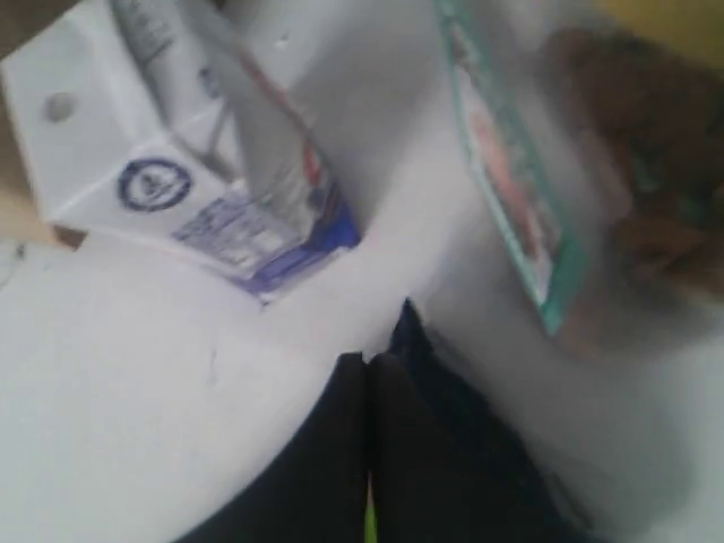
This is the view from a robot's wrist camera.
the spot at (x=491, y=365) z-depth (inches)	7
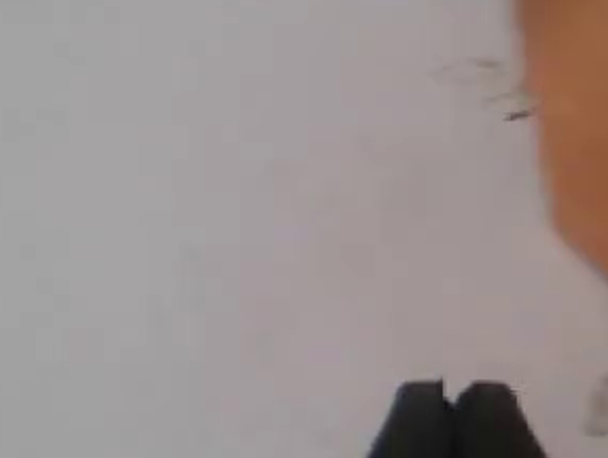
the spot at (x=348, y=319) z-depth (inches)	15
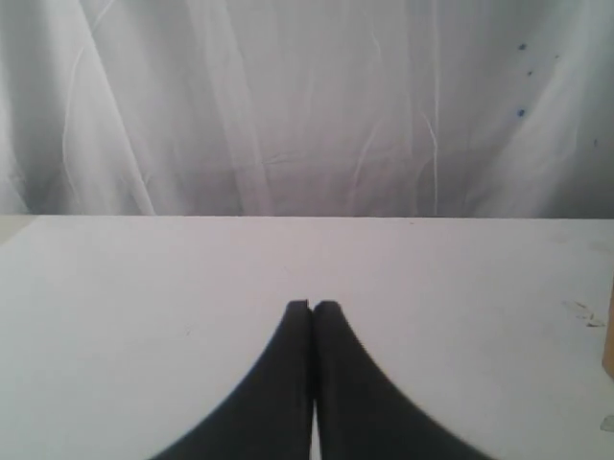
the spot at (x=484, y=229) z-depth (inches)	30
